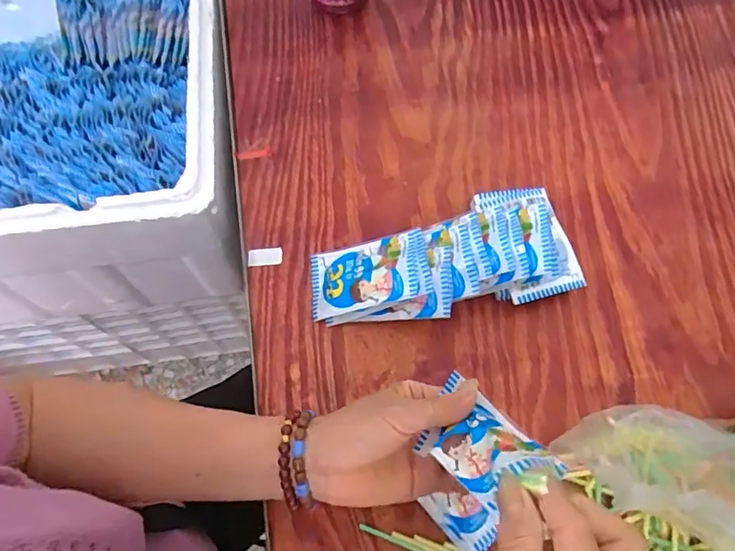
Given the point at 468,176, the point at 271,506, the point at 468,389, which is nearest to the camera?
the point at 468,389

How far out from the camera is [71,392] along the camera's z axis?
0.353m

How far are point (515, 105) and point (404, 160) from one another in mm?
143

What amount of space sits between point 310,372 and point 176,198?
8.17 inches

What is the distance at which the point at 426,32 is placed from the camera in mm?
596

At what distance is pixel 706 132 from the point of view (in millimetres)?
547

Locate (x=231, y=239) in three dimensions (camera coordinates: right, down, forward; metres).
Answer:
(-0.146, -0.039, 0.552)

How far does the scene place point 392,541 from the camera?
0.397 meters

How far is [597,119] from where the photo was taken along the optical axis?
1.826ft

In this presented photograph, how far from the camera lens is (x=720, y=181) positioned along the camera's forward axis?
521 millimetres

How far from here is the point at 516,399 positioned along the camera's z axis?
0.443 metres

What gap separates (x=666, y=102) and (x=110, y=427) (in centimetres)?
62.0

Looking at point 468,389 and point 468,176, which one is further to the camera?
point 468,176

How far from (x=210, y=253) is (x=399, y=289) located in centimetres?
24.7

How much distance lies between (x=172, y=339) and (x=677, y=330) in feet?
2.659

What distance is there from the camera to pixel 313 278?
0.480 meters

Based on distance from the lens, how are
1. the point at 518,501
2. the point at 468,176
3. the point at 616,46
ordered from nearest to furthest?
the point at 518,501 < the point at 468,176 < the point at 616,46

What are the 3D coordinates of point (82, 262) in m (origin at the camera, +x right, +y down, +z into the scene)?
(-0.304, -0.014, 0.547)

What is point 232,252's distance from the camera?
573mm

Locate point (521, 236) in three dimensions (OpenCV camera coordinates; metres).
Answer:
(0.132, -0.034, 0.442)

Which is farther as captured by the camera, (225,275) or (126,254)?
(225,275)

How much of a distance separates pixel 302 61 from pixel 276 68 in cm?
3.3

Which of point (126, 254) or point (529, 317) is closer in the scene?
point (529, 317)
